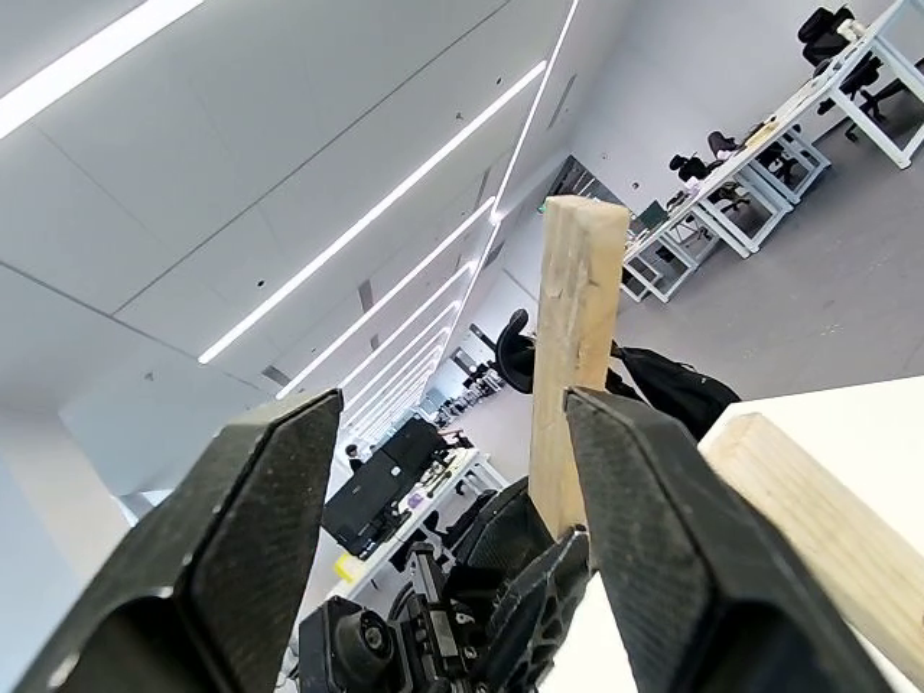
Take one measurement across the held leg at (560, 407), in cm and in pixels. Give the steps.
True size: about 9.9 cm
Edge pixels: (544, 523), (589, 200)
Size in the image = sqrt((589 - 544)^2 + (523 - 200)^2) = 326 px
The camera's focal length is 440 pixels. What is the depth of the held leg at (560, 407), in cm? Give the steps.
Distance from the camera = focal length * true size / size in the image = 440 * 9.9 / 326 = 13.4 cm
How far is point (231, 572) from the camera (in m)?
0.06
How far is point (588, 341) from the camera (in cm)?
12.2
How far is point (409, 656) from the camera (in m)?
0.18
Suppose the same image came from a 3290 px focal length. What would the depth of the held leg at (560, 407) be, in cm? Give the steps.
Distance from the camera = focal length * true size / size in the image = 3290 * 9.9 / 326 = 99.9 cm
